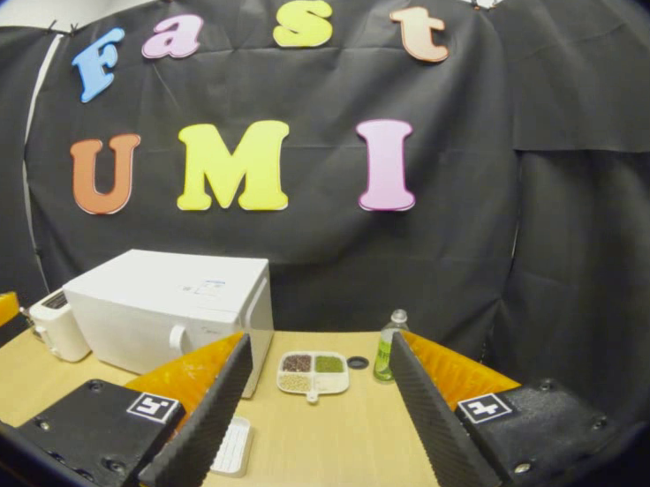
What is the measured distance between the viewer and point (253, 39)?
67.0cm

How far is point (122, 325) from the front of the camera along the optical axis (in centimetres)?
42.7

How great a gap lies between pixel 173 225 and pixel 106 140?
0.459 meters

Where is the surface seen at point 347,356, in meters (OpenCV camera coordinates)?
(0.058, 0.321, 0.656)

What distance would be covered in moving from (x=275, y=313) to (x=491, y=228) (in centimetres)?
75.4

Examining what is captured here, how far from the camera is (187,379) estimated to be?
0.095 metres

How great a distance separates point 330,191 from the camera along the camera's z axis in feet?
2.643

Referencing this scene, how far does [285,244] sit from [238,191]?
235 mm

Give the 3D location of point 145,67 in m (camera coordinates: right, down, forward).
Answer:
(-0.622, -0.688, 0.650)

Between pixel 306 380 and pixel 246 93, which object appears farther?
pixel 246 93

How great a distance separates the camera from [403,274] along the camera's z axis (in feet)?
2.777

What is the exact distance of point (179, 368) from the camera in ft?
0.341

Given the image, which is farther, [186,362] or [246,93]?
[246,93]

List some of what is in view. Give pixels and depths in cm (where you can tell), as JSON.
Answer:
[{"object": "green bottle", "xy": [385, 345]}, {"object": "food tray", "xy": [313, 372], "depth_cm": 58.0}]

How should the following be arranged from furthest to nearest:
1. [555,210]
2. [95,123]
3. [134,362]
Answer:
[95,123], [555,210], [134,362]

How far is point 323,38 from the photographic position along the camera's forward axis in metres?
0.675

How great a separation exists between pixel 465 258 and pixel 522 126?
0.518m

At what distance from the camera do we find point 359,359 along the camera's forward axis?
25.28 inches
